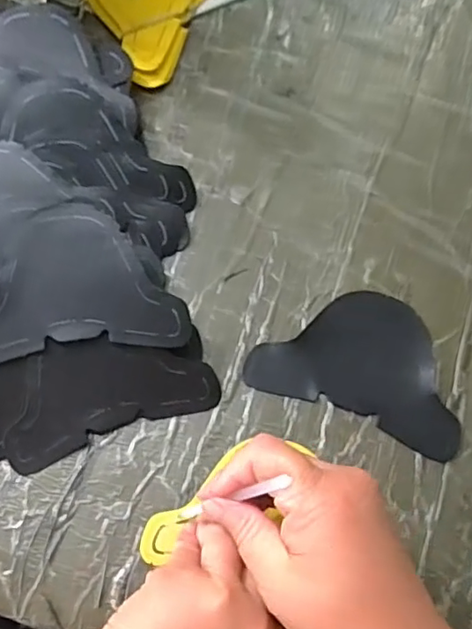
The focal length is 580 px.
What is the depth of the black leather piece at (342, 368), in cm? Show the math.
Edges: (248, 353), (461, 438)
Actual size ≈ 14.5 cm
Size in pixels = √((461 - 248)² + (438 - 353)²) = 229 px
Depth = focal length × actual size / size in pixels = 580 × 14.5 / 229 = 36.7 cm
